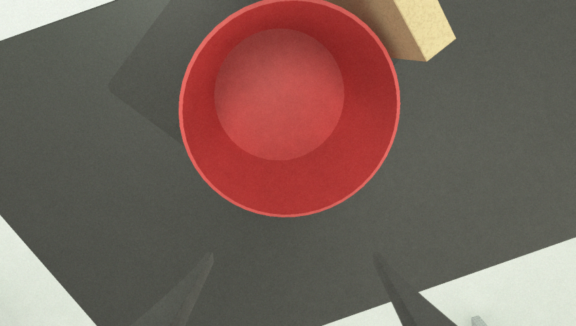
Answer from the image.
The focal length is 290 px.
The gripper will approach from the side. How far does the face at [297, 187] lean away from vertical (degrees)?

7

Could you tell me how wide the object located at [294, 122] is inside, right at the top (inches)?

9

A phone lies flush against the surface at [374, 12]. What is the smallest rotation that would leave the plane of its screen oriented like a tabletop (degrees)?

90

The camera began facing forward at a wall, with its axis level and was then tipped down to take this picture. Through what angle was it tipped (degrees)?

67

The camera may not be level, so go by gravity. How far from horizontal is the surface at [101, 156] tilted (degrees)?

0

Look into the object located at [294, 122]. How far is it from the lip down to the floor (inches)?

5

